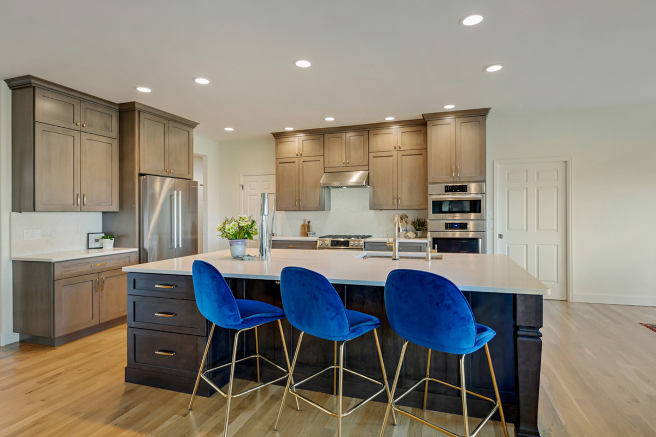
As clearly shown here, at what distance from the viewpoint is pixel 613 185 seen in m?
4.77

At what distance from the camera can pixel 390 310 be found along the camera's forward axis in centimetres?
187

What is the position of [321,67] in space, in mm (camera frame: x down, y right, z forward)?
(-1370, -62, 3334)

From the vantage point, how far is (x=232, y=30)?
2.65 metres

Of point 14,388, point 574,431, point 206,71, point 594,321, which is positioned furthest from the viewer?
point 594,321

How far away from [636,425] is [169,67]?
4.25 metres

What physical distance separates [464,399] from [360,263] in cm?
119

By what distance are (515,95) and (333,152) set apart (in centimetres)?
256

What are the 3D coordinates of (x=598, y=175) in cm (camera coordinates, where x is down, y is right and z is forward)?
(-57, 354, 480)

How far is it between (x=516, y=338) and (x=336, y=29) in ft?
7.62

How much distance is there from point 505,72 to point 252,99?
8.70 ft

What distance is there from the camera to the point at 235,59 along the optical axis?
3.15 m

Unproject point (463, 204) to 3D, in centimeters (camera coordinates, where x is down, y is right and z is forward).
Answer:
(-18, 180, 488)

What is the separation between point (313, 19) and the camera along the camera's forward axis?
8.28 feet

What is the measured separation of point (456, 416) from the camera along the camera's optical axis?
2.19 meters

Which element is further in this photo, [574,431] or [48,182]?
[48,182]

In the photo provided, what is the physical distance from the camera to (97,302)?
3.83m

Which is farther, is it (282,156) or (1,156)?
(282,156)

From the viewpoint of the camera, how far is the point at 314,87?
12.6 feet

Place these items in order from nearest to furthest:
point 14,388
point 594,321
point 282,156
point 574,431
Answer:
point 574,431 < point 14,388 < point 594,321 < point 282,156

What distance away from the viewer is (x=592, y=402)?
7.72 feet

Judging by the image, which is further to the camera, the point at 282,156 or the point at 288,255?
the point at 282,156

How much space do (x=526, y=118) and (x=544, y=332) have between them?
114 inches
